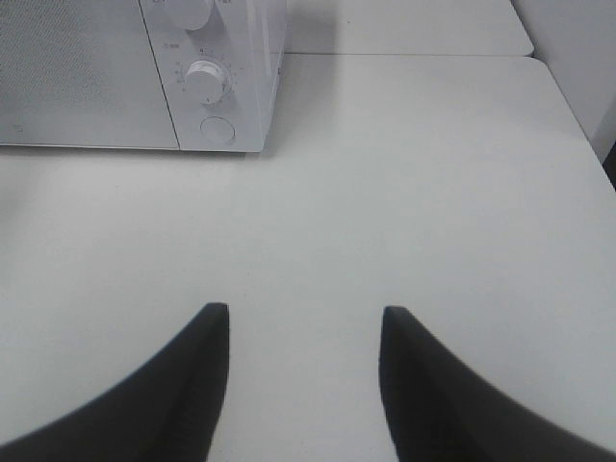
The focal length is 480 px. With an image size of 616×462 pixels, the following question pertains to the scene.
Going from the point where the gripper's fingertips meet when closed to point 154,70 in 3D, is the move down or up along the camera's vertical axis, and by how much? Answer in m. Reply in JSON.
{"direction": "up", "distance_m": 0.166}

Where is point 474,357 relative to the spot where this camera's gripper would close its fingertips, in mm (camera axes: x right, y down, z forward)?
(130, 82, 262)

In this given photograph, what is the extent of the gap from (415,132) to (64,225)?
1.300 ft

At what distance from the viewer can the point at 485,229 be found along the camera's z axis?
469mm

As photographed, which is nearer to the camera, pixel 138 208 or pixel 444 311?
pixel 444 311

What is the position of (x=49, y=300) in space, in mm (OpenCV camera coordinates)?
(-227, 77, 426)

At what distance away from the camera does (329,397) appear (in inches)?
14.30

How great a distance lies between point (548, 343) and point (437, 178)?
199mm

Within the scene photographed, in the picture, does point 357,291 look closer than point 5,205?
Yes

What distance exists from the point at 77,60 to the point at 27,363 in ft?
0.892

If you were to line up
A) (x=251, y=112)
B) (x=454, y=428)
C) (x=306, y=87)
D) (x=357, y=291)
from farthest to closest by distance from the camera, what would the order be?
(x=306, y=87) → (x=251, y=112) → (x=357, y=291) → (x=454, y=428)

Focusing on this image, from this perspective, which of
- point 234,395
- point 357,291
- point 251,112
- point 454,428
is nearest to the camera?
point 454,428

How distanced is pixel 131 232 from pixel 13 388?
164 millimetres

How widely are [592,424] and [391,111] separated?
0.390 metres

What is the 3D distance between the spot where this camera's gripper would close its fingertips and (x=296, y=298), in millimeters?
305

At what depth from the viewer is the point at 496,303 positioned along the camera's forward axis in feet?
1.358

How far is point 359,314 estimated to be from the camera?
0.410 m

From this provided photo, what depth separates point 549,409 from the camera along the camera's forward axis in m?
0.354

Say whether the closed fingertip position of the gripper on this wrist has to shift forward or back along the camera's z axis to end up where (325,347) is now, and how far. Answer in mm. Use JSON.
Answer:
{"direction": "forward", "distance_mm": 270}

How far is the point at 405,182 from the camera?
51.5 centimetres

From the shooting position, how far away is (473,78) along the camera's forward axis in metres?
0.644

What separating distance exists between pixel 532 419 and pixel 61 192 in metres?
0.538

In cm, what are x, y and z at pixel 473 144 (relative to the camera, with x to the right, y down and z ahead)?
(18.8, -7.8, 55.3)

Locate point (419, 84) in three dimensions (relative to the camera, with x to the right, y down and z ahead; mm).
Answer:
(146, -171, 639)

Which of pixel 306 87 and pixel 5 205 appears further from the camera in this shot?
pixel 306 87

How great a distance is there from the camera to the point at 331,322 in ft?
1.329

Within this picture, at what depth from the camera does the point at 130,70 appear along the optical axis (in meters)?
0.460
